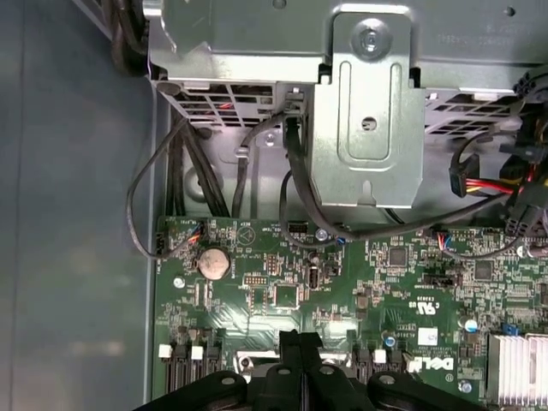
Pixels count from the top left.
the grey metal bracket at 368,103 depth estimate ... 145mm
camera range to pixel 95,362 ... 159mm
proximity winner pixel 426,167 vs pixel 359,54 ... Pixel 359,54
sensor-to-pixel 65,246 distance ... 133mm
